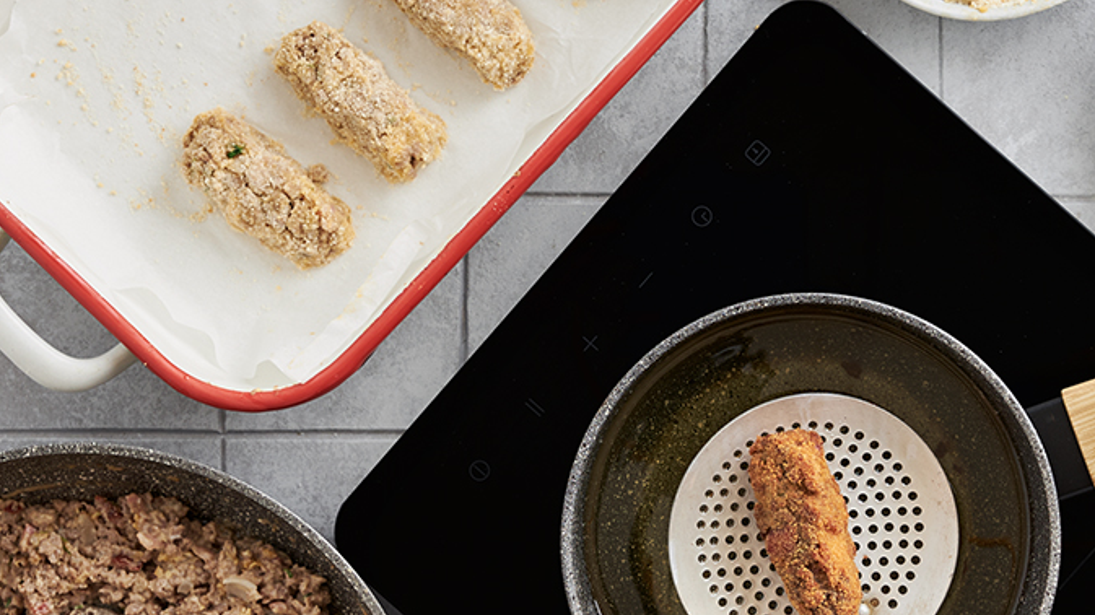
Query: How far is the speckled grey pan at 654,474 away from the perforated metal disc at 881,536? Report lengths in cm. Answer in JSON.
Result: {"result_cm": 9.0}
